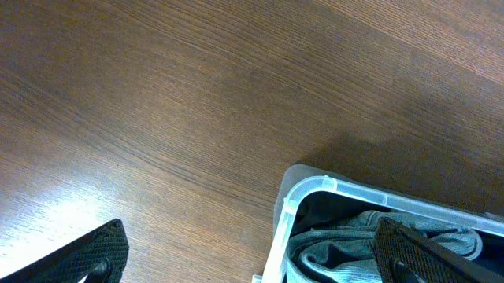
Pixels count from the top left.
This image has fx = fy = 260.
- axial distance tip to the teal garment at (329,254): 8.3 centimetres
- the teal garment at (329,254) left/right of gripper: right
